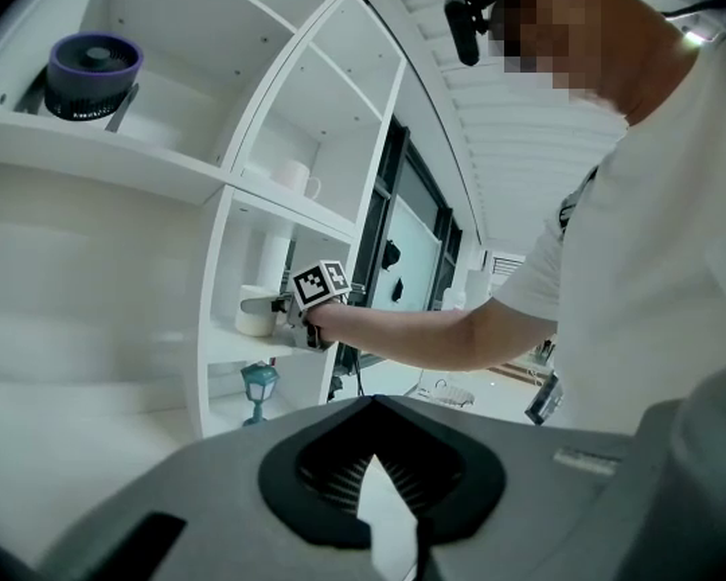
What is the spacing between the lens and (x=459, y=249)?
3.891 metres

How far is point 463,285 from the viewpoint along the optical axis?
3.714 m

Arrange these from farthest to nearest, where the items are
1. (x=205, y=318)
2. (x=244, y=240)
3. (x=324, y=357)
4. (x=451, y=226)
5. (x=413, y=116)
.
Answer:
1. (x=451, y=226)
2. (x=413, y=116)
3. (x=244, y=240)
4. (x=324, y=357)
5. (x=205, y=318)

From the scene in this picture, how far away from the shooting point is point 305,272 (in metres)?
0.338

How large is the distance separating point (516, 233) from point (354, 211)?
462.6 cm

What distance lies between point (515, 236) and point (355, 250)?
4778 millimetres

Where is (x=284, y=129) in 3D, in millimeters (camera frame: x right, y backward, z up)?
(-228, -489, 472)

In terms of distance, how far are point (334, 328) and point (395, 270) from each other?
184.7 centimetres

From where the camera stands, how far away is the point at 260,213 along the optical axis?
314 millimetres

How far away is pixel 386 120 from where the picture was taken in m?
0.457

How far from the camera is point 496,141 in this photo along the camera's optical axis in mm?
1697

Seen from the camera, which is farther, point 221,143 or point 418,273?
point 418,273

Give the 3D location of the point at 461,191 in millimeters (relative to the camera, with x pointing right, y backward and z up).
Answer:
(1394, -2581, 1419)

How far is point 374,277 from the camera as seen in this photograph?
1.640m

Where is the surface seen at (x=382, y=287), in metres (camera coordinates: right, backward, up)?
(0.191, -1.976, 0.034)

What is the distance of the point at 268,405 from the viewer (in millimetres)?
503

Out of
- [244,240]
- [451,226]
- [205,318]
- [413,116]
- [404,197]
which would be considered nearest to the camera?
[205,318]

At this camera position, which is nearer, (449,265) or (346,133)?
(346,133)

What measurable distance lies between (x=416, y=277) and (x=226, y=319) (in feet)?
7.913

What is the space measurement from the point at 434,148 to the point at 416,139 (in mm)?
236

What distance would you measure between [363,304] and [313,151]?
120.1cm

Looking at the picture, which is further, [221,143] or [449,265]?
[449,265]

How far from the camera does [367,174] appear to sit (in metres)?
0.450
